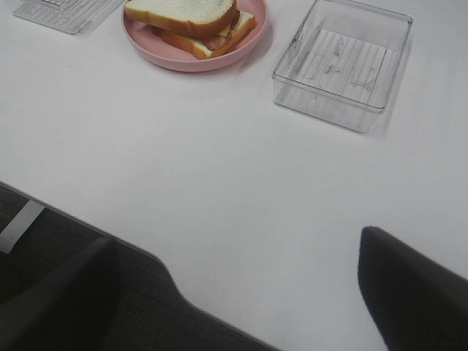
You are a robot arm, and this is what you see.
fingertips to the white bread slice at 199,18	41.3 cm
